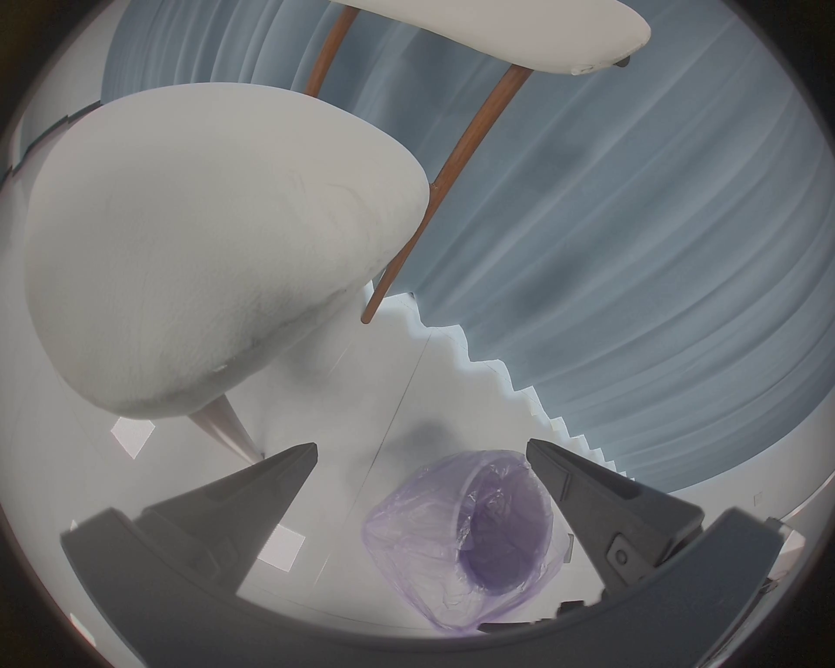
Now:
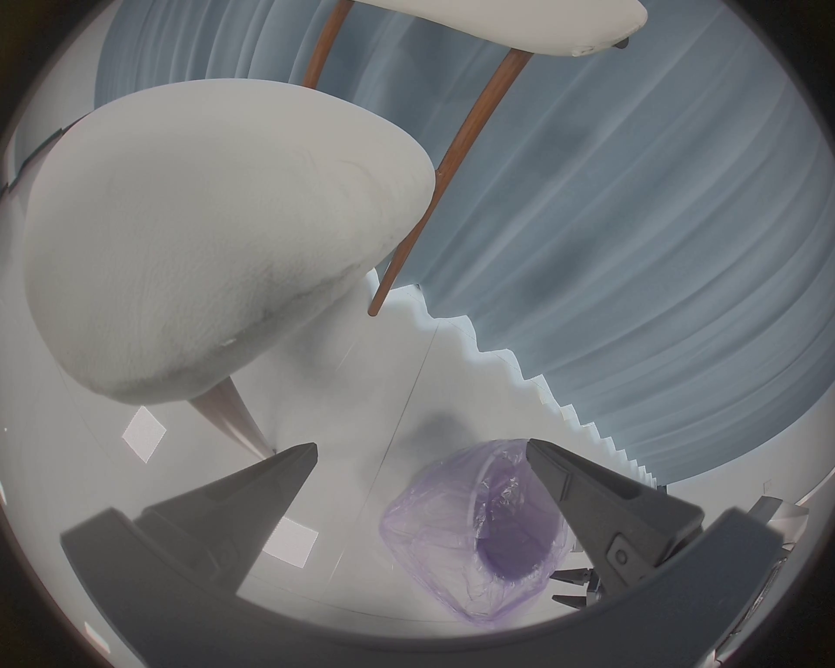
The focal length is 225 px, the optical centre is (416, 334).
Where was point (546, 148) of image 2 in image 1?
[542, 163]
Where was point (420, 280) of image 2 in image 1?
[414, 289]
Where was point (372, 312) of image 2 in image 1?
[365, 319]
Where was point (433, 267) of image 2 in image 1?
[428, 276]
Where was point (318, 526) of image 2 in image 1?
[305, 530]
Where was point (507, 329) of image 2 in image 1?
[499, 340]
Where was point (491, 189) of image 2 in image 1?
[487, 202]
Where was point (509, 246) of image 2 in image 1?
[502, 259]
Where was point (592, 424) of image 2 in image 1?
[582, 436]
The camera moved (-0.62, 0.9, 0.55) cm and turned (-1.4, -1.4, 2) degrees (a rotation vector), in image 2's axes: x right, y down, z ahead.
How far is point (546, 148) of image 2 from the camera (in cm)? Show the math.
Same point in image 1: (542, 163)
Lens distortion: too large to triangulate
Depth ≈ 32.0 cm
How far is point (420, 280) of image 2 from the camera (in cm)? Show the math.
Same point in image 1: (414, 289)
Lens distortion: small
Without the rotation = (414, 289) rotated by (1.4, 1.4, -2) degrees = (418, 283)
Shift in y = 283 - 280 = 3 px, too small to triangulate
Depth ≈ 68.4 cm
